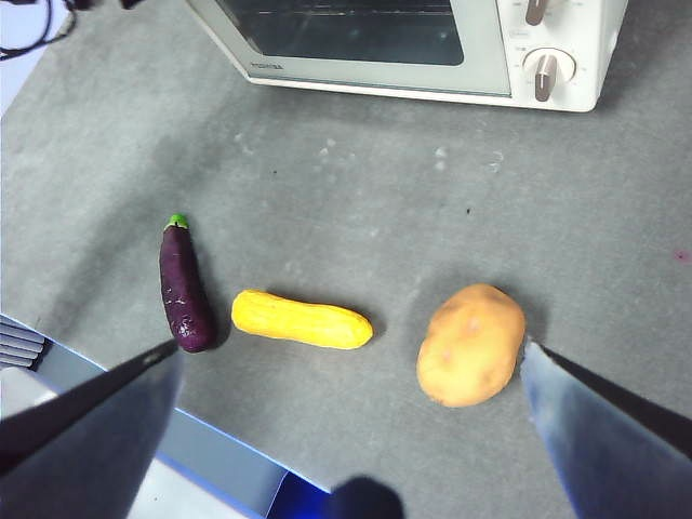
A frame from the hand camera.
Taken left-right from the claw, the dark purple eggplant at [186, 303] is located sixteen centimetres to the left.
In the left-right direction, the potato at [469, 348] is displaced from the claw by eight centimetres to the right.
The forward offset of the potato at [469, 348] from the gripper's fingertips along the gripper's axis is seventeen centimetres.
